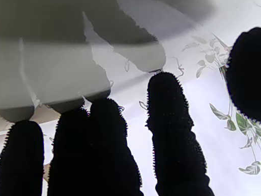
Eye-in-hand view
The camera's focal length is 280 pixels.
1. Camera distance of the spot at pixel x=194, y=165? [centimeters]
10.3
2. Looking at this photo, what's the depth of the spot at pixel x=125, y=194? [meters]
0.094
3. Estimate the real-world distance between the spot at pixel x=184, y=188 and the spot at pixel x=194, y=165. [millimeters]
11
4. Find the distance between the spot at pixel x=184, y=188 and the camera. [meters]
0.096
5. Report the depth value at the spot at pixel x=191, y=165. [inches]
4.0
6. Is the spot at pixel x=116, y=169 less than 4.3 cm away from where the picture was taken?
no
